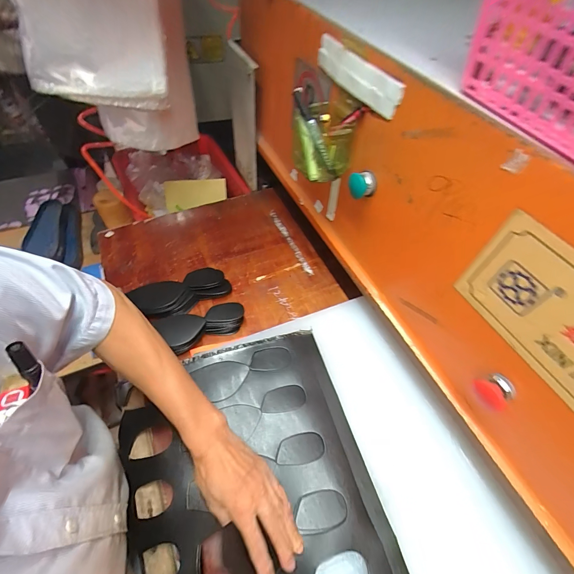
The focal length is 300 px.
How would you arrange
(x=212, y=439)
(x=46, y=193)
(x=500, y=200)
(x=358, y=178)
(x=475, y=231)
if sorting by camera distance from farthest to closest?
(x=46, y=193)
(x=358, y=178)
(x=212, y=439)
(x=475, y=231)
(x=500, y=200)

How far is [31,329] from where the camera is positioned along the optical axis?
0.29 meters

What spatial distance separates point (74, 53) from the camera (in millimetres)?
469

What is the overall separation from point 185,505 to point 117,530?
0.09m

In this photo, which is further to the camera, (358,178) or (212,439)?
(358,178)

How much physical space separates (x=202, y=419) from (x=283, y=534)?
6.47 inches

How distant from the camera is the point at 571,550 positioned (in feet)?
1.10

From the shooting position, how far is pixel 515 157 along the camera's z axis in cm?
26.2

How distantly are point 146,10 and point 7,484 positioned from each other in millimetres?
628

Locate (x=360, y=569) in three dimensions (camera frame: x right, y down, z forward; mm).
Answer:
(90, 346, 370)

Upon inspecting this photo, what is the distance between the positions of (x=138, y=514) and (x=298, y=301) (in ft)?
1.44

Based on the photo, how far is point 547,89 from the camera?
0.25m

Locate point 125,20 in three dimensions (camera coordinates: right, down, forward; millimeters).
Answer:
(-245, -403, 458)

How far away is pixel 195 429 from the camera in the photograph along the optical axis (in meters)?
0.38

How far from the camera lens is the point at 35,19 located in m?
0.43

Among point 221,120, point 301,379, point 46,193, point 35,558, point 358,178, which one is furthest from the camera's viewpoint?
point 46,193

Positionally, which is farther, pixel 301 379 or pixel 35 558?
pixel 301 379

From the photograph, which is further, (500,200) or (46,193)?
(46,193)

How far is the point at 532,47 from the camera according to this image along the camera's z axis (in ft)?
0.82

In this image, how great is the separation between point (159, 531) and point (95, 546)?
12.3cm

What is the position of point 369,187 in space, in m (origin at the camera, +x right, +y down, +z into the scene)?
(0.124, -0.150, 0.456)

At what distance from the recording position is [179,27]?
2.206ft

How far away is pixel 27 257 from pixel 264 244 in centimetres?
50.3
